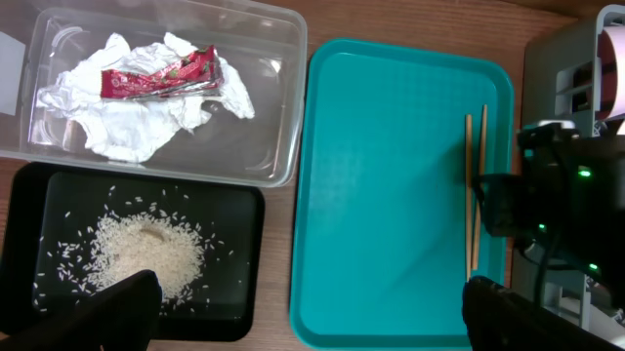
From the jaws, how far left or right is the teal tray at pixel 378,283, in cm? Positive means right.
8.8
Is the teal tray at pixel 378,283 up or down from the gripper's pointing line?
down
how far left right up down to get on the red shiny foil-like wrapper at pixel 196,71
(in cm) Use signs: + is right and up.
(-13.6, 2.1)
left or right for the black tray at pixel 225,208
left
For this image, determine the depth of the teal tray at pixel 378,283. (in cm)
43.6
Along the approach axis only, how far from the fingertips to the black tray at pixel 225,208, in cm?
27.7
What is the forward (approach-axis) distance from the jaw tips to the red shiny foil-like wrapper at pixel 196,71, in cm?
30.9
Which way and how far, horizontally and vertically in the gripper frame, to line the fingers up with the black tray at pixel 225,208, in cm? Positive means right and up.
(-11.5, -14.4)
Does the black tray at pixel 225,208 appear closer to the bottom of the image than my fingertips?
no
